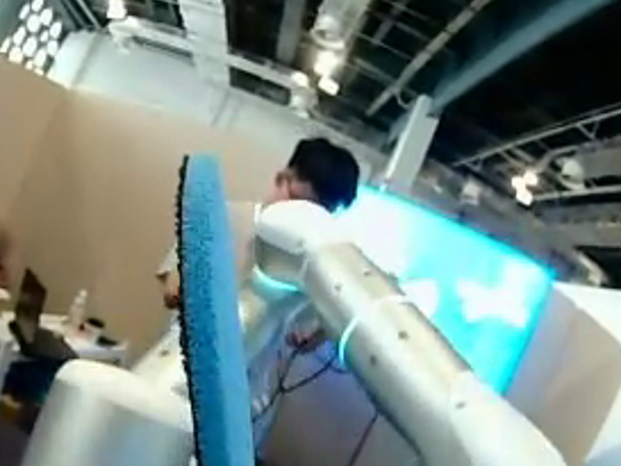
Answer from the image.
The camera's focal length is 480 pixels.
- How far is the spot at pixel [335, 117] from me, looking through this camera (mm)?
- 7515 mm.
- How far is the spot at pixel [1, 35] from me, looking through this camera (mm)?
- 5109 mm.
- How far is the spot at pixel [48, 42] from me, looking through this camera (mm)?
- 6154 mm.
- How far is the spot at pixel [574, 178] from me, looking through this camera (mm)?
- 6048 mm.
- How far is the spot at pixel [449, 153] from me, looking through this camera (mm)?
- 7059 mm.
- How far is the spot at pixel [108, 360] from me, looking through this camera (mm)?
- 1957 mm.
